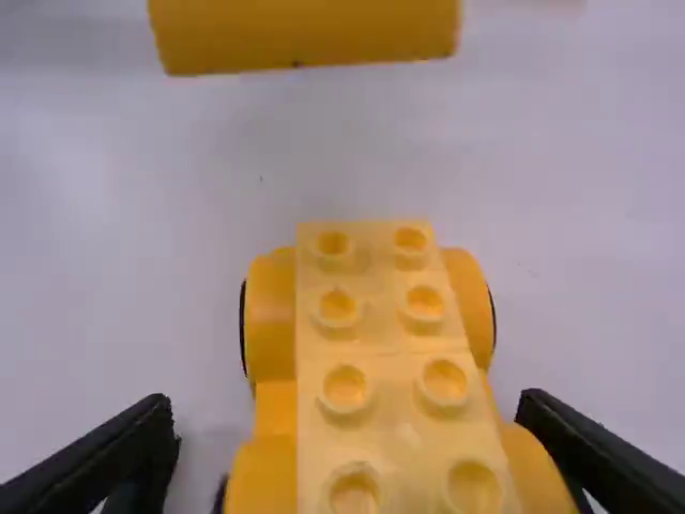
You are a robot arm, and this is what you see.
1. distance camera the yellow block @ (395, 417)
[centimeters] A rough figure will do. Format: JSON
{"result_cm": 7}
